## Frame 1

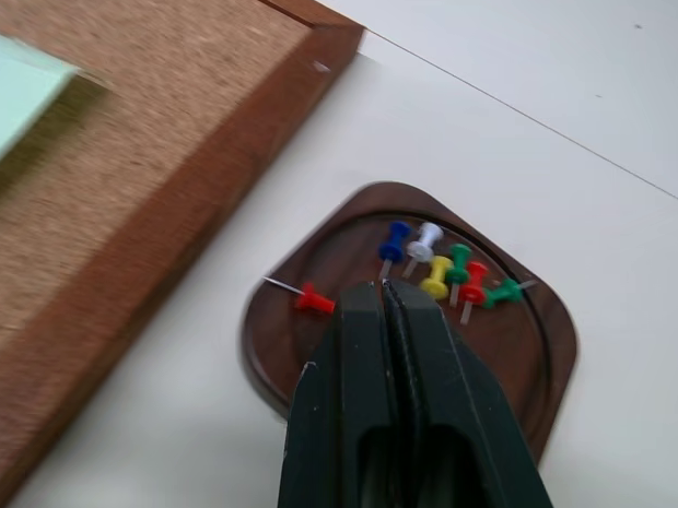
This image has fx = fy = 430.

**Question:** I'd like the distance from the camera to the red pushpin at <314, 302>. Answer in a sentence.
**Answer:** Seen from the camera, the red pushpin at <314, 302> lies at a depth of 11.9 centimeters.

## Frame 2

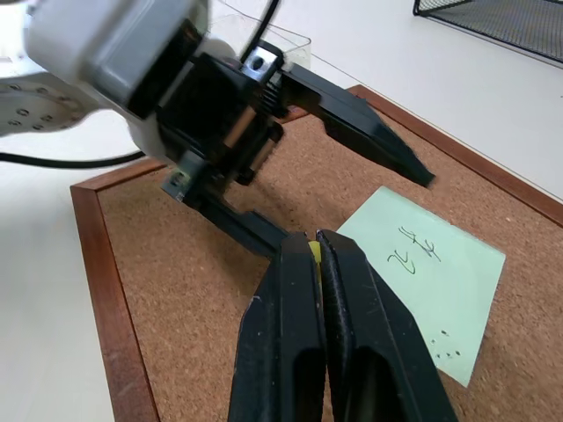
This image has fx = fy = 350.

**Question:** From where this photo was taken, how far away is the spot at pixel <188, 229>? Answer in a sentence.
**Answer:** The camera sees the spot at pixel <188, 229> at a depth of 23.3 centimeters.

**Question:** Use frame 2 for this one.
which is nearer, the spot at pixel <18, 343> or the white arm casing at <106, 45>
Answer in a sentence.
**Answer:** Looking at the spot at pixel <18, 343> and the white arm casing at <106, 45>, what sits nearer the lens is the white arm casing at <106, 45>.

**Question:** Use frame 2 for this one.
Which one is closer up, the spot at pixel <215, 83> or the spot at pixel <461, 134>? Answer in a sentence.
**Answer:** Between the spot at pixel <461, 134> and the spot at pixel <215, 83>, the nearer to the camera turns out to be the spot at pixel <215, 83>.

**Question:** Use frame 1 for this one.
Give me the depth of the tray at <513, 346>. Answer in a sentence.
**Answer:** Seen from the camera, the tray at <513, 346> lies at a depth of 13.3 centimeters.

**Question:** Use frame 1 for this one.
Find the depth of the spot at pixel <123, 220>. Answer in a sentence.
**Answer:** In camera coordinates, the spot at pixel <123, 220> has a depth of 11.3 centimeters.

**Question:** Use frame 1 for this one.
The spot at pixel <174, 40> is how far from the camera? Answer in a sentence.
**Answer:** The range from the camera to the spot at pixel <174, 40> is 15.6 centimeters.

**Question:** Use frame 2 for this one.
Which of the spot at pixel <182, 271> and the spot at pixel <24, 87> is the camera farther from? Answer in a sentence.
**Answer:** Between the spot at pixel <182, 271> and the spot at pixel <24, 87>, the one lying at greater depth is the spot at pixel <182, 271>.

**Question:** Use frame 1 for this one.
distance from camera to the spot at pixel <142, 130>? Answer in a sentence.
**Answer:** From where the picture was taken, the spot at pixel <142, 130> is about 13.1 centimeters away.

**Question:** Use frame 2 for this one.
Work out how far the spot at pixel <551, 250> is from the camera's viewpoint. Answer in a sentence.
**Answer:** The range from the camera to the spot at pixel <551, 250> is 20.7 centimeters.

